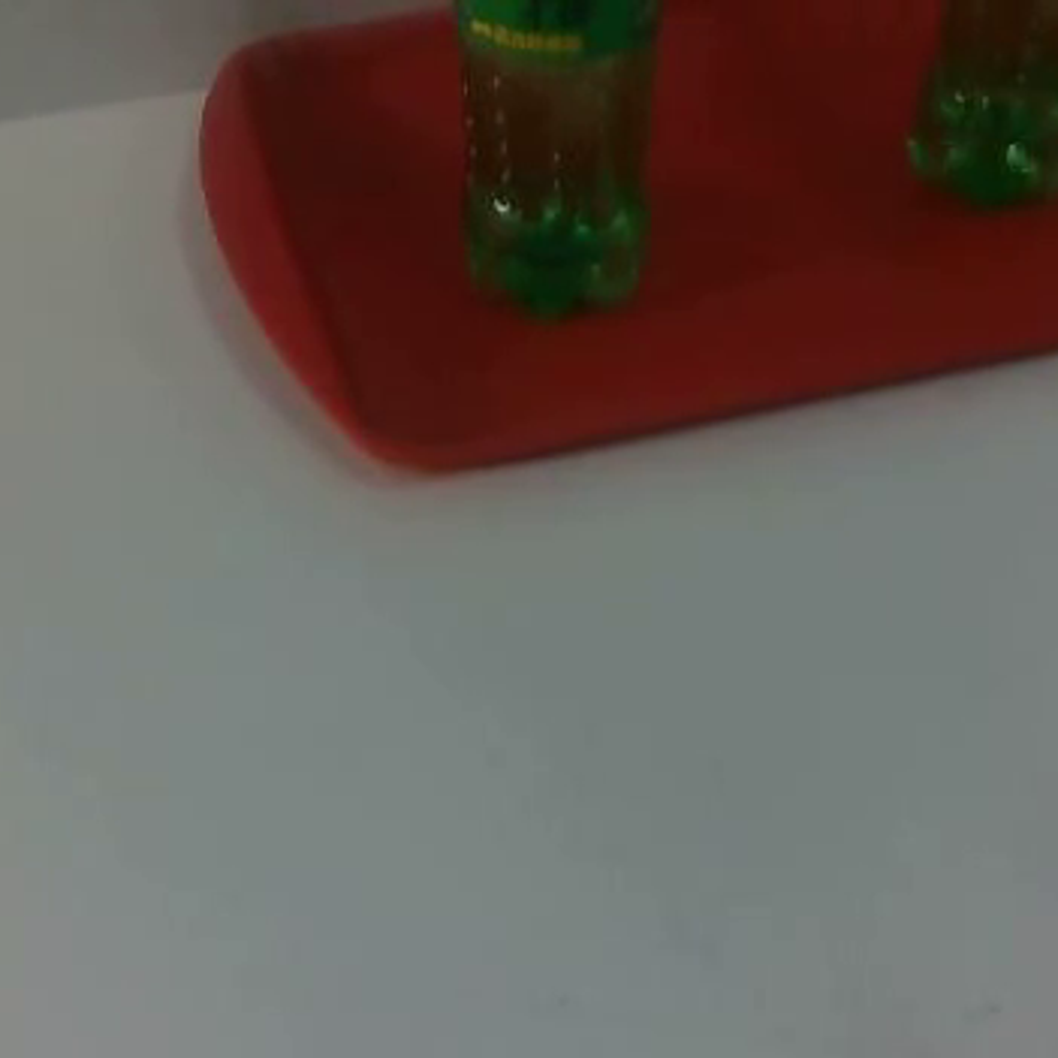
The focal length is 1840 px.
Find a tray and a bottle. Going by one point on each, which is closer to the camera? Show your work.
Tray: at (809, 272), depth ≈ 63.6 cm
Bottle: at (556, 67), depth ≈ 55.2 cm
Compare the depths: 55.2 < 63.6
Answer: bottle
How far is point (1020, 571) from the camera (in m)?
0.55
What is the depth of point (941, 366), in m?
0.60
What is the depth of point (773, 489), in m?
0.57
